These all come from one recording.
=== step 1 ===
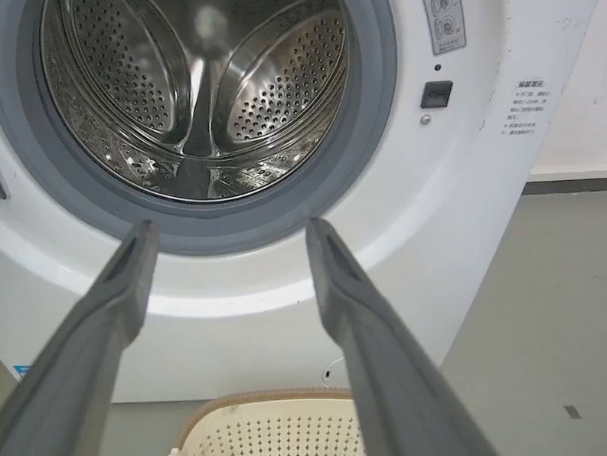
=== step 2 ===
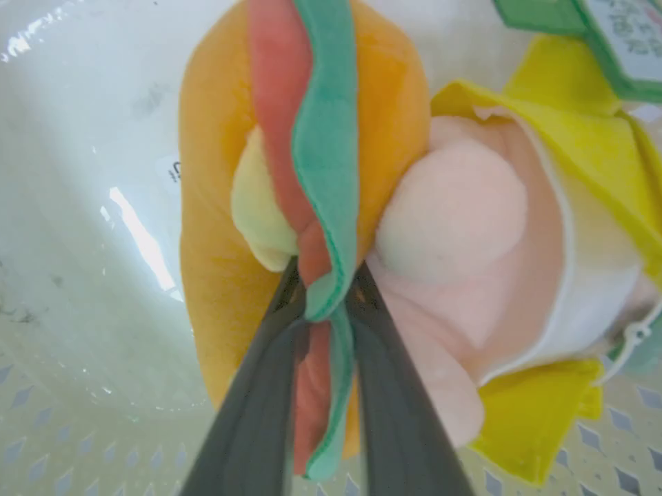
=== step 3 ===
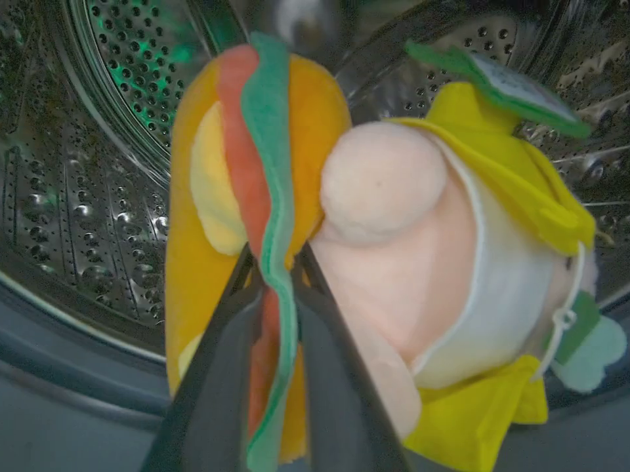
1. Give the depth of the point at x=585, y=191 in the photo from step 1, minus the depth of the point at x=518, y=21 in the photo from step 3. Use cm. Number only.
76.0
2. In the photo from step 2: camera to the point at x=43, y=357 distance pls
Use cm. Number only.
14.7
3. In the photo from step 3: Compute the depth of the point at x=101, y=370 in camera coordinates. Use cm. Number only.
15.2
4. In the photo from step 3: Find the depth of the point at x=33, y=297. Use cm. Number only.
14.6
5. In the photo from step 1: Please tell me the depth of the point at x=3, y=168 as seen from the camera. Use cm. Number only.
30.9
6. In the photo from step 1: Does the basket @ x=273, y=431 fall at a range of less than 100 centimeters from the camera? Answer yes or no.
yes
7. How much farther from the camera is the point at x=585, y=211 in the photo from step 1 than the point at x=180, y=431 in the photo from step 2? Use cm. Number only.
87.1
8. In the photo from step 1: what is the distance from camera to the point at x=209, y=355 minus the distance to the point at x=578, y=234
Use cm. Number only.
-47.7
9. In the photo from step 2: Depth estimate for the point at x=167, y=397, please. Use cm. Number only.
17.7
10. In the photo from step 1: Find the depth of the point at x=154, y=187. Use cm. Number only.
45.7
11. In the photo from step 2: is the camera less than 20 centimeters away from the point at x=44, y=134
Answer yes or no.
yes
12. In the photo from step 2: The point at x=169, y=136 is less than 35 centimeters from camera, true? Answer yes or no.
yes
